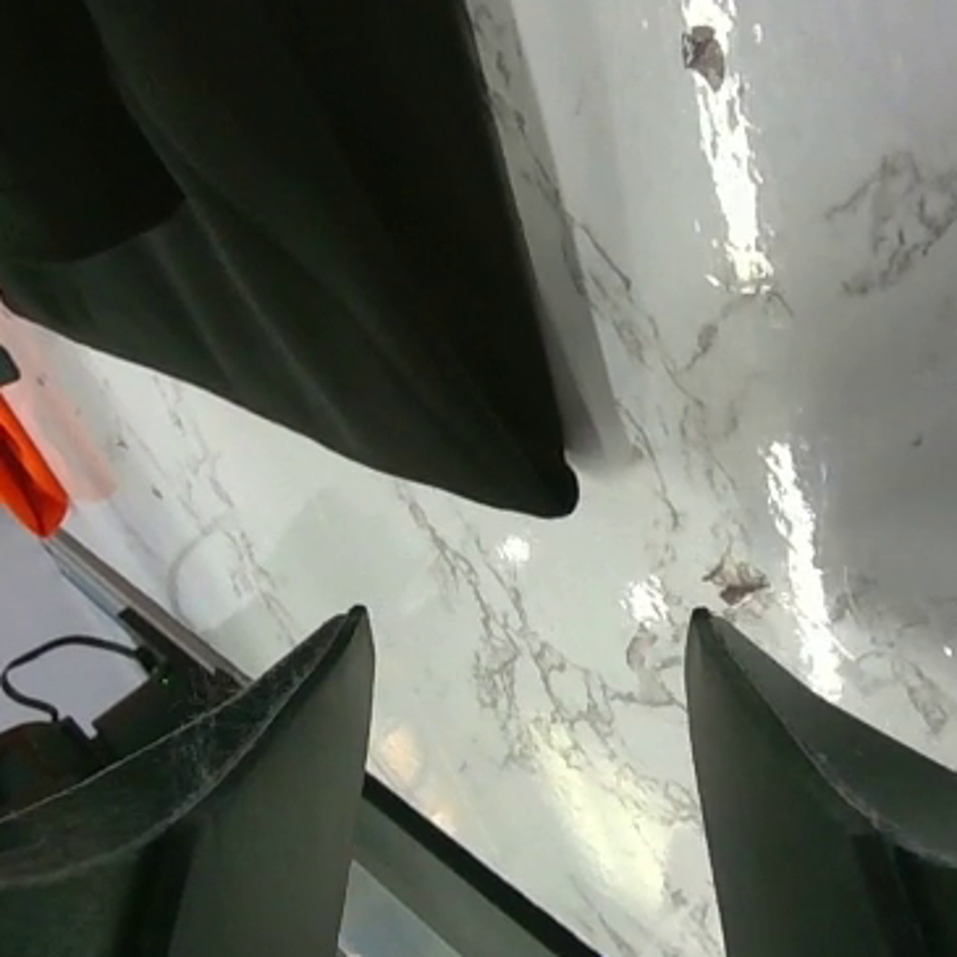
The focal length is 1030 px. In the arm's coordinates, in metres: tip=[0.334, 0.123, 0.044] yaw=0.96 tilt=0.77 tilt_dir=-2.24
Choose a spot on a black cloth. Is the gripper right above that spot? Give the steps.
Black cloth: at (153, 61)
Going straight down, the gripper lands at: (678, 507)
Error right in the picture ≈ -0.052 m
Error up in the picture ≈ 0.071 m
Picture right, in the arm's axes = (cos(yaw), sin(yaw)) = (cos(0.96), sin(0.96)) = (0.574, 0.819)
Picture up, in the arm's axes = (-sin(yaw), cos(yaw)) = (-0.819, 0.574)
Move = error right * picture right + error up * picture up = -0.052 * (0.574, 0.819) + 0.071 * (-0.819, 0.574) = (-0.088, -0.002) m
New position = tip + move = (0.334, 0.123) + (-0.088, -0.002) = (0.246, 0.121) m
Distance to move = sqrt((-0.088)^2 + (-0.002)^2) = 0.088 m
Lined up (within 0.02 m)? 0.088 >= 0.02, so no
